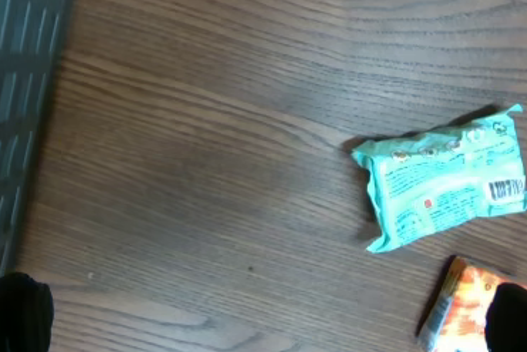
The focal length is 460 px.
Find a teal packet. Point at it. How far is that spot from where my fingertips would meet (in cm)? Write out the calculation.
Where the fingertips would meet: at (263, 302), depth: about 9.5 cm
Teal packet: at (447, 174), depth: about 31.1 cm
Forward = object depth - fingertip depth = 31.1 - 9.5 = 21.6 cm
Right of the fingertips: about 12.2 cm
Down from the fingertips: about -0.9 cm
Total distance = sqrt(forward^2 + right^2 + down^2) = sqrt(21.6^2 + 12.2^2 + (-0.9)^2) = 24.8 cm
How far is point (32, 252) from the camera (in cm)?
33.7
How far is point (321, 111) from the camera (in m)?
0.33
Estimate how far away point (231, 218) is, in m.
0.34
